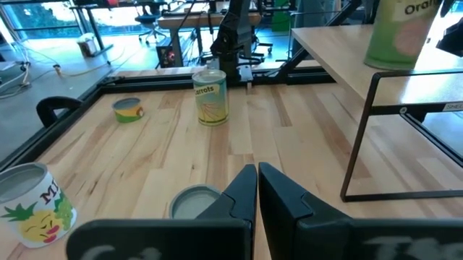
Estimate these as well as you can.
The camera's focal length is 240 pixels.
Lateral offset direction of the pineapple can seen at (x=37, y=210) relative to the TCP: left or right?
left

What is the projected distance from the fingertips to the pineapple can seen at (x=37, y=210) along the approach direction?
4.7 inches

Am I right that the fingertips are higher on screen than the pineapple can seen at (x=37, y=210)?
yes

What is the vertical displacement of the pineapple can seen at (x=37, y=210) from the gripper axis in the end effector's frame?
down 4.6 inches

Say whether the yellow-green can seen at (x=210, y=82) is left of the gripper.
yes

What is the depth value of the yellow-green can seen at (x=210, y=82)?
17.4 inches

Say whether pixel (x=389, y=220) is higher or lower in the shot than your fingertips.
lower

